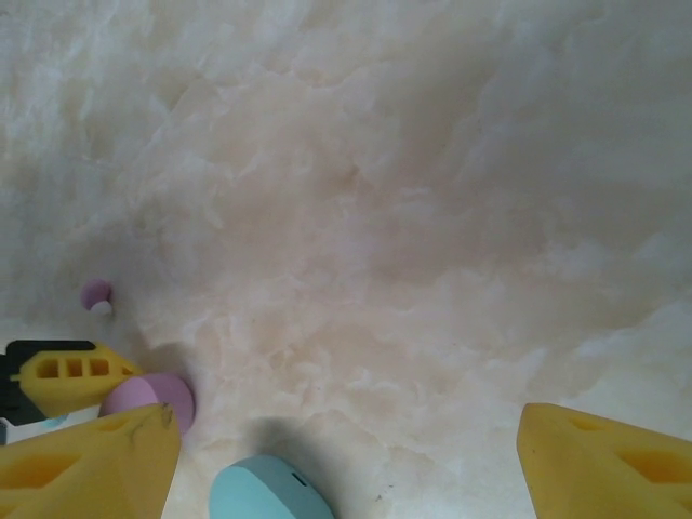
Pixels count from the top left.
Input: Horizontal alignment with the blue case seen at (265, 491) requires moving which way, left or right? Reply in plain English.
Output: Measured against the claw, the blue case seen at (265, 491) lies left.
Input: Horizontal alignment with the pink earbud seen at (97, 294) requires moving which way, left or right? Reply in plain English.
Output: Measured against the claw, the pink earbud seen at (97, 294) lies left.
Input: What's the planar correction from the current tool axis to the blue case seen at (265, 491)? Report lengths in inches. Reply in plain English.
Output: The alignment correction needed for the blue case seen at (265, 491) in the gripper frame is 1.3 inches to the left and 3.4 inches down.
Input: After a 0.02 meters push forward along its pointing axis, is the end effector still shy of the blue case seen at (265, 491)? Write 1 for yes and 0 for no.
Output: 1
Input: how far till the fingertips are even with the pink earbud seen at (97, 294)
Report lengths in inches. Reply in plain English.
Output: Along where the gripper points, the separation between its tips and the pink earbud seen at (97, 294) is 6.7 inches.
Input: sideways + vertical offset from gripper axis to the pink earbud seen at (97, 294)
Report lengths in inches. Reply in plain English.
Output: The sideways and vertical offset from the gripper's axis to the pink earbud seen at (97, 294) is 6.4 inches to the left and 2.5 inches down.
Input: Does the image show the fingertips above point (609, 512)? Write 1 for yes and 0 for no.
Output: 1.
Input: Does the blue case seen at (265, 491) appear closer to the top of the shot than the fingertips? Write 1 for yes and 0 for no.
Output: 0.
